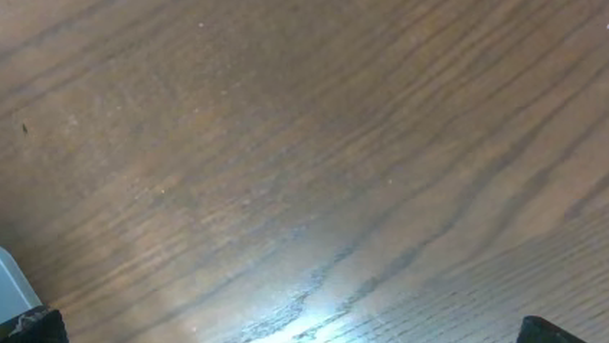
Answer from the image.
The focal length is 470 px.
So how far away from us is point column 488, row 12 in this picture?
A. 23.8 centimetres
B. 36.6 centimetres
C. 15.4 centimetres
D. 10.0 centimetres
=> A
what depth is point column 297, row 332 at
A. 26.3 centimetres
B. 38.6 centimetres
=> A
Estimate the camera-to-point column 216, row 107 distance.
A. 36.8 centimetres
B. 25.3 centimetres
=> B
